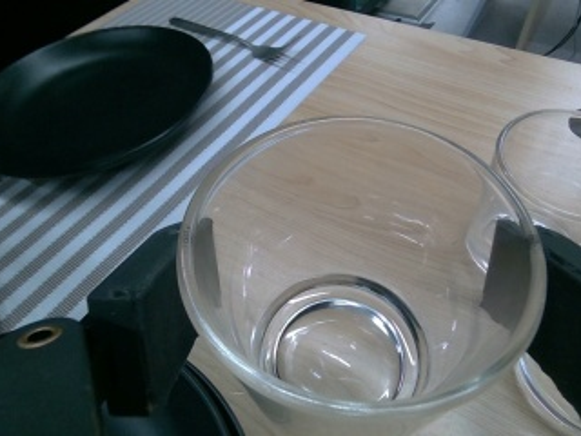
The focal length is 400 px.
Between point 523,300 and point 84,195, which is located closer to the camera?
point 523,300

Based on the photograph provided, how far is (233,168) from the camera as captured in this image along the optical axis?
0.097 meters

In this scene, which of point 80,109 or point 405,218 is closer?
point 405,218

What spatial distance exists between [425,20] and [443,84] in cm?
157.3

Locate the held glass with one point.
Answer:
(356, 291)

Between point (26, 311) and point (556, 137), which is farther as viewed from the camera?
point (26, 311)

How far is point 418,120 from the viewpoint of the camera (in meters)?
0.324

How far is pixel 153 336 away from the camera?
0.071 metres

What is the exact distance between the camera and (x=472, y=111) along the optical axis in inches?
12.73

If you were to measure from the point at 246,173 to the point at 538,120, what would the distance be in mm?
170

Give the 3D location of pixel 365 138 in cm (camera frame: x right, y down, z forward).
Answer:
(2.0, -2.1, 10.5)

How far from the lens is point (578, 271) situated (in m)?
0.070

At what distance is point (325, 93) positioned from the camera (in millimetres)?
359

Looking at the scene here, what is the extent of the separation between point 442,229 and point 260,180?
52 millimetres

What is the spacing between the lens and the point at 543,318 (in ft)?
0.255

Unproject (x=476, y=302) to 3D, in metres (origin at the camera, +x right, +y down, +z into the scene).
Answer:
(0.046, 0.021, 0.093)

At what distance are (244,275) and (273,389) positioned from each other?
0.062 metres

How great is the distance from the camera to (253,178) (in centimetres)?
10.4
